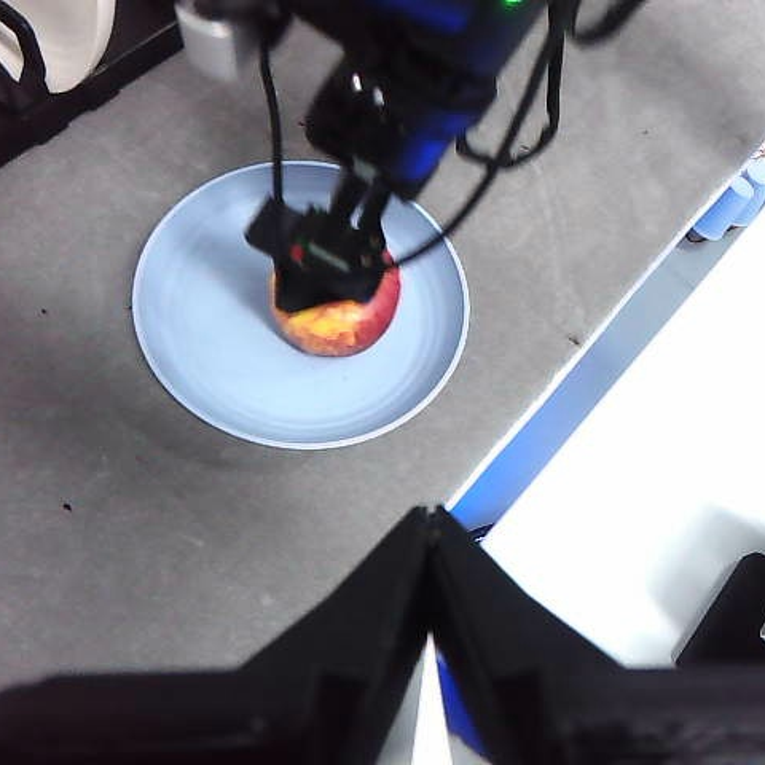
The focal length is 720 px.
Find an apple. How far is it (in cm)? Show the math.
Pixel: (343, 327)
Endpoints: (275, 316), (394, 311)
Span in the image = √((394 − 275)² + (316 − 311)²) = 119 px
Real span ≈ 6.9 cm
Distance = focal length × real span ÷ span in the image = 720 × 6.9 ÷ 119 = 41.7 cm
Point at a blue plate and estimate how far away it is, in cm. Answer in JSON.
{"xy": [212, 343], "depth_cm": 44.1}
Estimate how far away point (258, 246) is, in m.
0.388
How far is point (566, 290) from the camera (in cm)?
49.4
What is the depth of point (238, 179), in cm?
48.2
